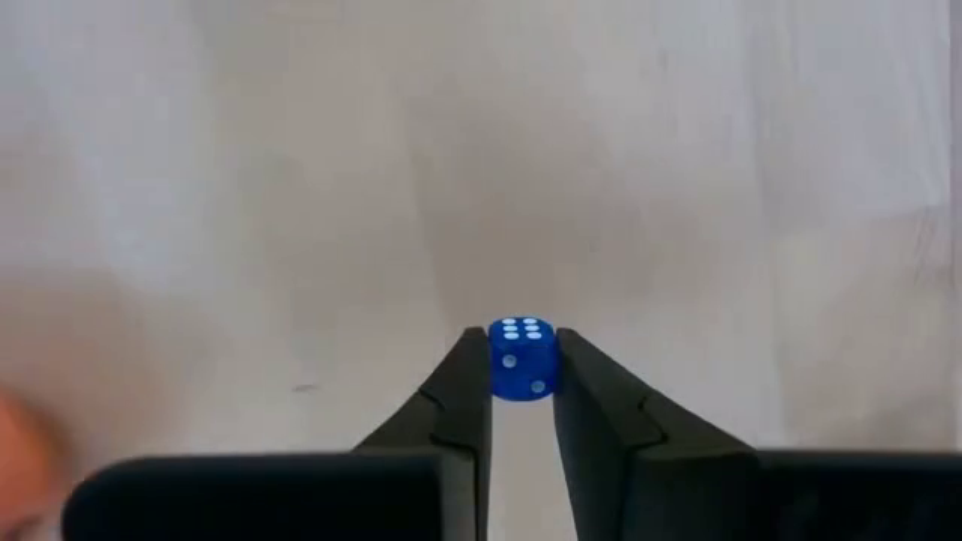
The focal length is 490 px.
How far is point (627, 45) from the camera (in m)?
0.123
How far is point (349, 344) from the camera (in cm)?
14.5
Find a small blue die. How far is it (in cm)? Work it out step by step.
Position in the image: (523, 361)
Opposite edges: (523, 317), (523, 400)
Apparent size = 400 − 317 = 83 px
True size ≈ 1.7 cm
Depth = focal length × true size / apparent size = 490 × 1.7 / 83 = 10.0 cm
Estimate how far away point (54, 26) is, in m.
0.129
